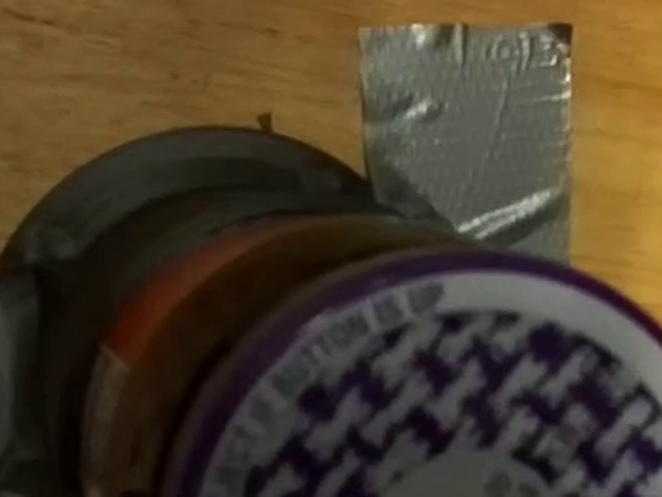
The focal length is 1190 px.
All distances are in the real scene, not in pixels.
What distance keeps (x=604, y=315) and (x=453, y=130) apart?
0.145m

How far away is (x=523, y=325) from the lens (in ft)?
0.429

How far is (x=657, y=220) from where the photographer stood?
11.48 inches

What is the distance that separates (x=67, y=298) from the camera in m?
0.234

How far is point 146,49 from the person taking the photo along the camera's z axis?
25.3cm

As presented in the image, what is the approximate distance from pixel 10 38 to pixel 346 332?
0.147 m

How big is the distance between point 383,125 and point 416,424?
148 millimetres

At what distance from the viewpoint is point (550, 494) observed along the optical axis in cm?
13.4

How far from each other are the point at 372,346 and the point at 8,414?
14.3 cm

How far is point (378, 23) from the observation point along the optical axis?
0.268m

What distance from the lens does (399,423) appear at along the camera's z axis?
0.420ft

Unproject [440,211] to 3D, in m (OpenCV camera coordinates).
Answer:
(0.024, -0.008, 0.275)

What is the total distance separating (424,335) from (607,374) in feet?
0.072

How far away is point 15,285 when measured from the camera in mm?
245

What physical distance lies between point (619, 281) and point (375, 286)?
0.175 m

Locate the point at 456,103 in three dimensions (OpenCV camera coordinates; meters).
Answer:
(0.027, -0.032, 0.275)

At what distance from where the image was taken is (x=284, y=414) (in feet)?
0.407

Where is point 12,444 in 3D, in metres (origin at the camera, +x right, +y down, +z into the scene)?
(-0.068, 0.042, 0.247)
